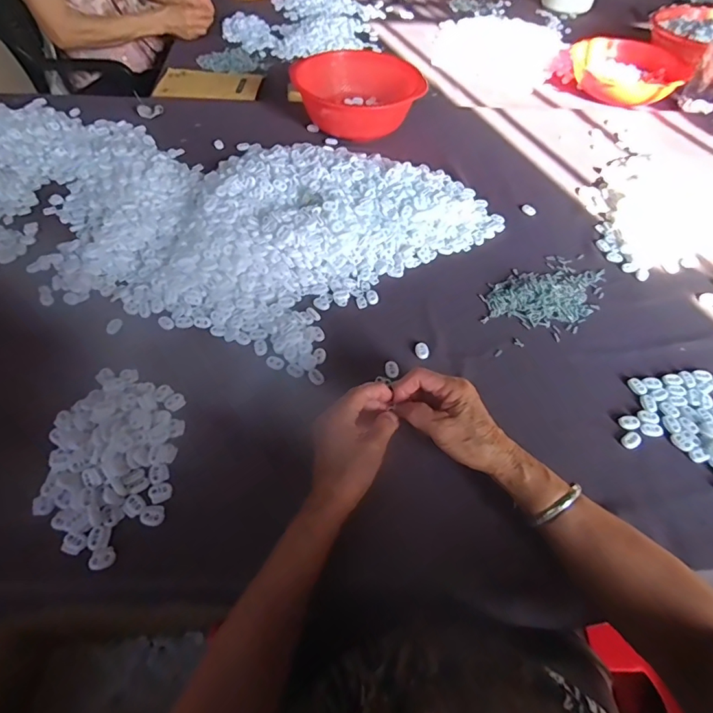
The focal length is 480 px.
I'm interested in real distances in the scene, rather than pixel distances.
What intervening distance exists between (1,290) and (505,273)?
0.701m

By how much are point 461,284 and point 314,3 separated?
120.9 cm

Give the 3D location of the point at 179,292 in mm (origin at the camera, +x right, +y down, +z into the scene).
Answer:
(-234, -85, 630)

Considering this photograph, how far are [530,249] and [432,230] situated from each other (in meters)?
0.155

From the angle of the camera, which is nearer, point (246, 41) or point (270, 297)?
point (270, 297)

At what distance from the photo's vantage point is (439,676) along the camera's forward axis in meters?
0.364

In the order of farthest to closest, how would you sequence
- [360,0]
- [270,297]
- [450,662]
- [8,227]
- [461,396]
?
[360,0]
[8,227]
[270,297]
[461,396]
[450,662]

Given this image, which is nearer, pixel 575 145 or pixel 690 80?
pixel 575 145

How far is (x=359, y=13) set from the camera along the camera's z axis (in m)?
1.375

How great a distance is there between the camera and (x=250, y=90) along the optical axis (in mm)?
1043

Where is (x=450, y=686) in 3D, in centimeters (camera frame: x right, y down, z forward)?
(7.0, 24.6, 35.6)

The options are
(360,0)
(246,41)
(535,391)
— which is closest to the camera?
(535,391)

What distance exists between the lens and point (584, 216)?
0.787m

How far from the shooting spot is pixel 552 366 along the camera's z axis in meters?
0.593

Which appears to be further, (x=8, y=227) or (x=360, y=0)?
(x=360, y=0)

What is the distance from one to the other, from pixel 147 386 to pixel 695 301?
73.2cm

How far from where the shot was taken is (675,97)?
1.112 metres

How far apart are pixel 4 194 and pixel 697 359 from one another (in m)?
1.031

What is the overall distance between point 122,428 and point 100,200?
16.45 inches

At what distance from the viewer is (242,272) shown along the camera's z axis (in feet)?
2.094

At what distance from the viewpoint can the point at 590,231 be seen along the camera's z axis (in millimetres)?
759

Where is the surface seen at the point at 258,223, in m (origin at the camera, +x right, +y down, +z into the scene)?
(-0.138, -0.189, 0.675)

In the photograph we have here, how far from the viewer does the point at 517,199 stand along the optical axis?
2.652ft
